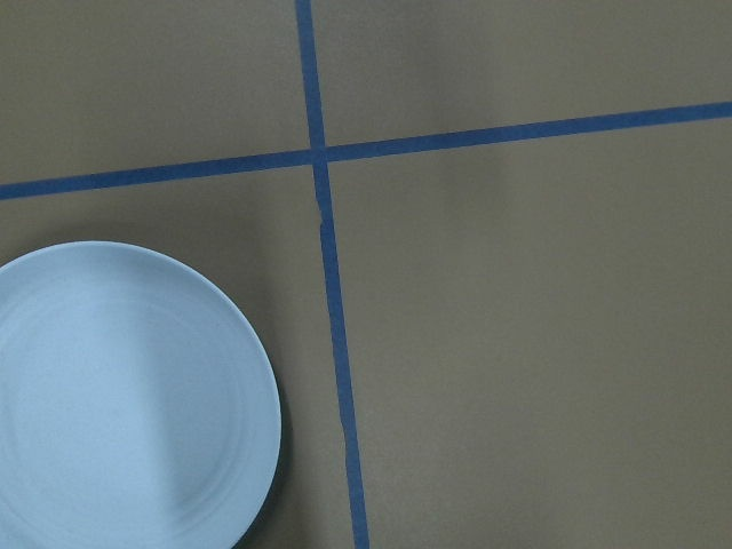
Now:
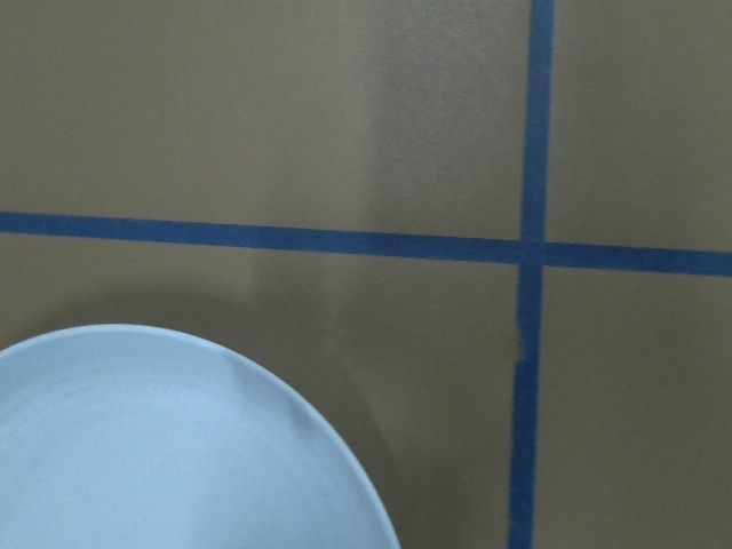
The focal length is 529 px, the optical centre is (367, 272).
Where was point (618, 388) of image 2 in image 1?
[381, 228]
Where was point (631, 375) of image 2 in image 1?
[388, 219]
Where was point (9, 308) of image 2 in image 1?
out of view
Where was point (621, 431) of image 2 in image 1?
[386, 253]
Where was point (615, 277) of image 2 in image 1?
[370, 161]
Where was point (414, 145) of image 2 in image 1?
[233, 97]
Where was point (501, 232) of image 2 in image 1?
[298, 145]
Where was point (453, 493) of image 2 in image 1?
[295, 308]
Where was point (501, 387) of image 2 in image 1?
[313, 241]
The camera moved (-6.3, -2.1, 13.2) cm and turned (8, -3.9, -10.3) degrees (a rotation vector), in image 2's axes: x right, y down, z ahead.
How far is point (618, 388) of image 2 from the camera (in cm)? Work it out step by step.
Match in image 1: (381, 228)
Lens distortion: small
Without the rotation = (381, 228) rotated by (-8, 3.9, 10.3) degrees = (418, 308)
Shift in x = 418 - 618 = -200 px
Pixels from centre = 418 - 367 = 51 px
Depth = (focal length × move right - pixels from centre × move ahead) / shift = (529 × (-6.3) - 51 × 13.2) / (-200) = (-3332.7 - 673.2) / (-200) = -4005.9 / (-200) = 20.0 cm
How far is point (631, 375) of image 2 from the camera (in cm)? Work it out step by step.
Match in image 1: (388, 219)
Lens distortion: small
Without the rotation = (388, 219) rotated by (-8, 3.9, 10.3) degrees = (426, 300)
Shift in x = 426 - 631 = -205 px
Pixels from centre = 426 - 367 = 59 px
Depth = (focal length × move right - pixels from centre × move ahead) / shift = (529 × (-6.3) - 59 × 13.2) / (-205) = (-3332.7 - 778.8) / (-205) = -4111.5 / (-205) = 20.1 cm
